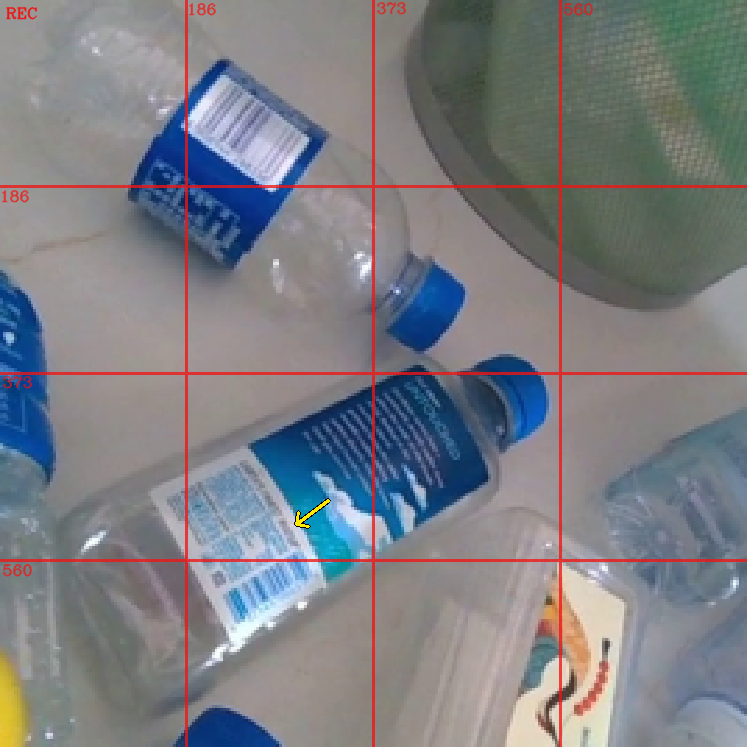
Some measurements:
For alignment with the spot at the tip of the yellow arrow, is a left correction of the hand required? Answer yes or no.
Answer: Yes.
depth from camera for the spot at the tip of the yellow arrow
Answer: 7.8 inches.
